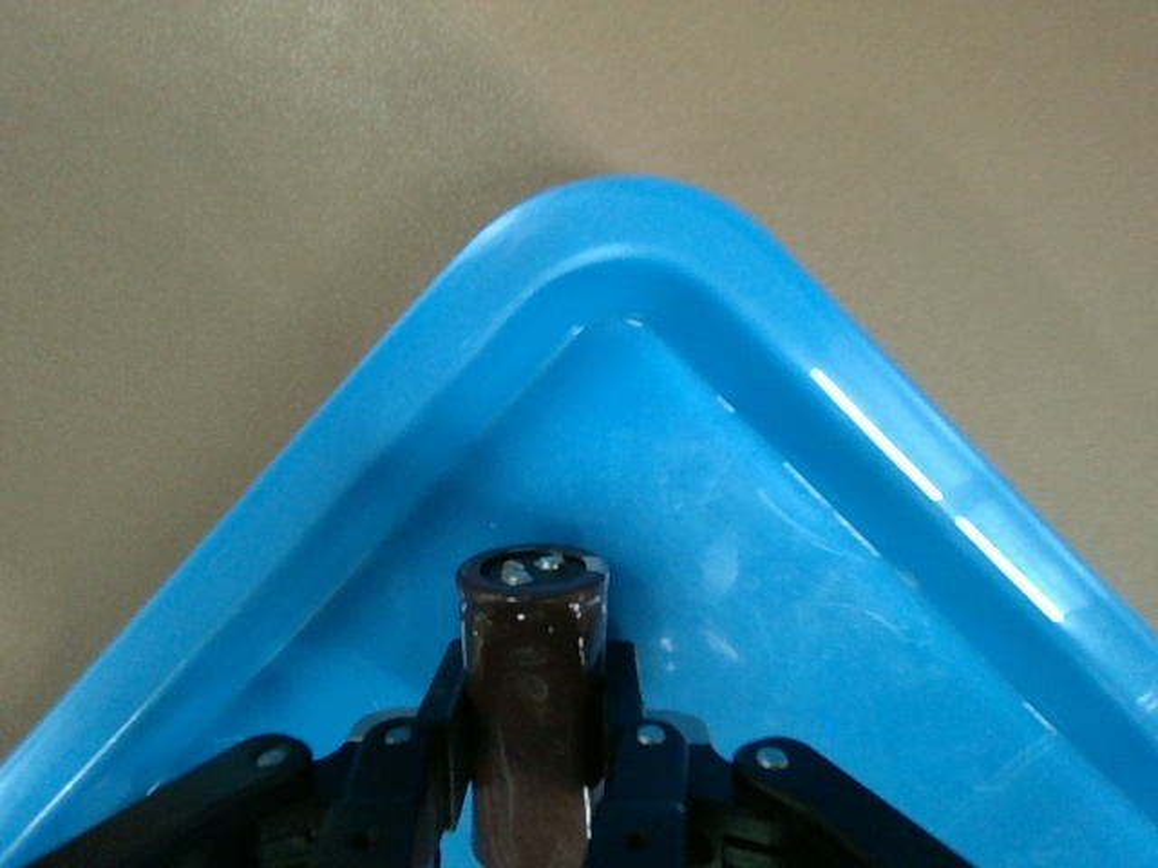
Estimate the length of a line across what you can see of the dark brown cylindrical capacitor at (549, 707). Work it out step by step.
Actual span ≈ 2.3 cm
Endpoints: (474, 707), (597, 707)
Span in the image = 597 − 474 = 123 px
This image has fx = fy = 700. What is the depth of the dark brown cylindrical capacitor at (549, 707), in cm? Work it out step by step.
Distance = focal length × actual span ÷ span in the image = 700 × 2.3 ÷ 123 = 13.1 cm
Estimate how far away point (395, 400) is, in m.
0.12
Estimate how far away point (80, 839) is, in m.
0.09
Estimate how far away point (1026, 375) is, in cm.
15.1
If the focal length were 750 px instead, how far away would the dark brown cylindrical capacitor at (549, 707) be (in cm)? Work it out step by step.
Distance = focal length × actual span ÷ span in the image = 750 × 2.3 ÷ 123 = 14.0 cm
